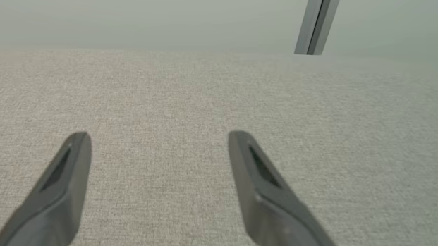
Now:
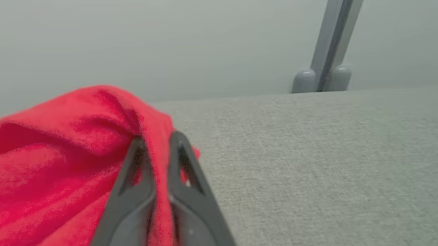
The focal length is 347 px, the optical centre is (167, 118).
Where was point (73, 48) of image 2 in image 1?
[97, 17]
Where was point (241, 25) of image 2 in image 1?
[237, 9]
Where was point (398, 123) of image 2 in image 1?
[334, 66]
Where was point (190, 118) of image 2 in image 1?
[180, 52]
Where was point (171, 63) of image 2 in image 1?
[177, 36]
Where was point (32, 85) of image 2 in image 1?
[59, 45]
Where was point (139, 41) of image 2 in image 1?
[151, 15]
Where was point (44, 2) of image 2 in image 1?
out of view
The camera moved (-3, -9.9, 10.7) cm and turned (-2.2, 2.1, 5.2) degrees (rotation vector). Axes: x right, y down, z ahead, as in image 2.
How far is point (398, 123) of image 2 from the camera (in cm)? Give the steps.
Match in image 1: (334, 66)
Lens distortion: too large to triangulate
Estimated depth ≈ 30.1 cm
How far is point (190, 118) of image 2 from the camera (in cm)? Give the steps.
Match in image 1: (180, 52)
Lens distortion: small
Corrected for the turn = (180, 52) rotated by (2.2, -2.1, -5.2) degrees = (161, 38)
Shift in y = 38 - 118 = -80 px
Pixels from centre = 38 - 118 = -80 px
Depth = (focal length · move down - pixels from centre · move ahead) / shift = (347 · (-9.9) - (-80) · 10.7) / (-80) = (-3435.3 - (-856)) / (-80) = -2579.3 / (-80) = 32.2 cm
